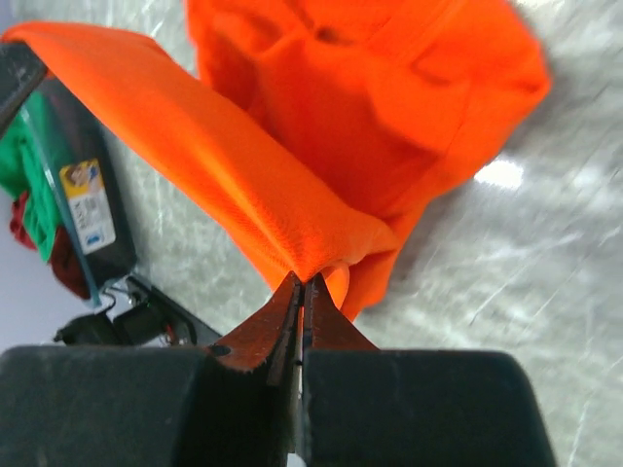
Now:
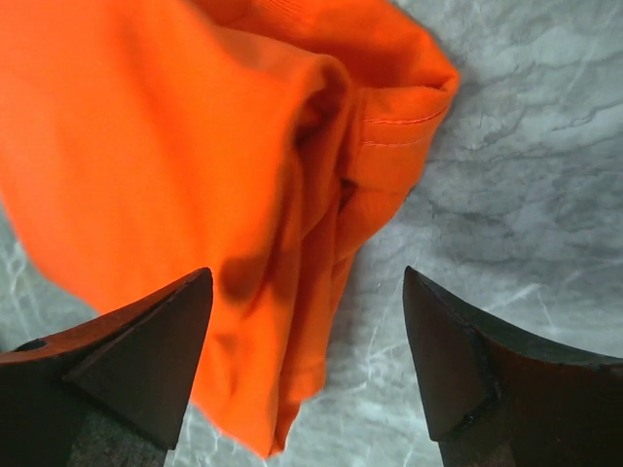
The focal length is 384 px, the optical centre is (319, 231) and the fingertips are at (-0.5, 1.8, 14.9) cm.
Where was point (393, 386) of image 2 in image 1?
[439, 300]
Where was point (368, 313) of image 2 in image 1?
[435, 235]
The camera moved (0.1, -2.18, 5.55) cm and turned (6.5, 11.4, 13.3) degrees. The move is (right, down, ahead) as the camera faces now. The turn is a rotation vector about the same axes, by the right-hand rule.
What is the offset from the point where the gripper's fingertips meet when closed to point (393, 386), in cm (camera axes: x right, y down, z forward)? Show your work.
Same point in image 1: (439, 300)
Lens distortion: small
Without the rotation = (439, 300) rotated by (-6.5, -11.4, -13.3) degrees = (379, 321)
Shift in y = 321 - 386 = -65 px
Pixels from centre = 321 - 231 = 90 px
Depth = (focal length · move down - pixels from centre · move ahead) / shift = (384 · (-2.18) - 90 · 5.55) / (-65) = (-837.12 - 499.5) / (-65) = -1336.62 / (-65) = 20.6 cm
Right of the camera = (x - centre x) · depth / focal length = (393 - 319) · 20.6 / 384 = 4.0 cm
Down from the camera = (y - centre y) · depth / focal length = (386 - 231) · 20.6 / 384 = 8.3 cm
Offset = (right, down, depth) - fingertips = (4.0, 8.3, 20.6) - (-0.5, 1.8, 14.9) = (4.5, 6.5, 5.7) cm
If I closed now, would that point be between the fingertips? no
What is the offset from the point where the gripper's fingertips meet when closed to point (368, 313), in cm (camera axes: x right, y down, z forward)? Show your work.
Same point in image 1: (435, 235)
Lens distortion: small
Without the rotation = (435, 235) rotated by (-6.5, -11.4, -13.3) degrees = (359, 260)
Shift in y = 260 - 313 = -53 px
Pixels from centre = 260 - 231 = 29 px
Depth = (focal length · move down - pixels from centre · move ahead) / shift = (384 · (-2.18) - 29 · 5.55) / (-53) = (-837.12 - 160.95) / (-53) = -998.07 / (-53) = 18.8 cm
Right of the camera = (x - centre x) · depth / focal length = (368 - 319) · 18.8 / 384 = 2.4 cm
Down from the camera = (y - centre y) · depth / focal length = (313 - 231) · 18.8 / 384 = 4.0 cm
Offset = (right, down, depth) - fingertips = (2.4, 4.0, 18.8) - (-0.5, 1.8, 14.9) = (2.9, 2.2, 3.9) cm
If I closed now, would that point be between the fingertips? no
